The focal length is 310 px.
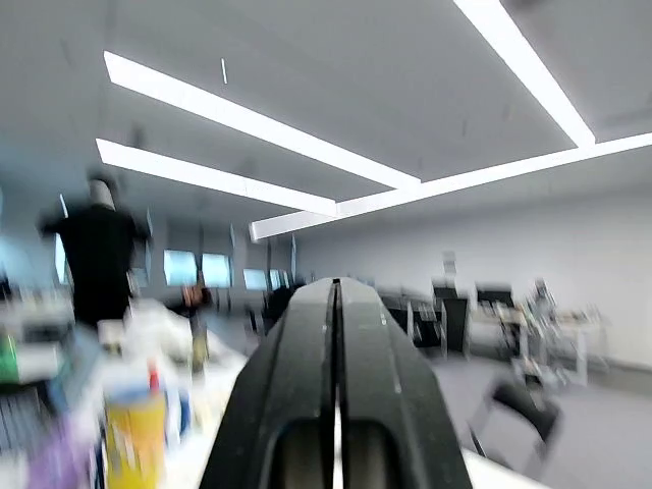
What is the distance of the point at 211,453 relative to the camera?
5.3 centimetres

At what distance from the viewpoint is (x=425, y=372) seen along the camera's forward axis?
2.43 inches

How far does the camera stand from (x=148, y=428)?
47.4cm

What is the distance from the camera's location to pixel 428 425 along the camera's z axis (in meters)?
0.05
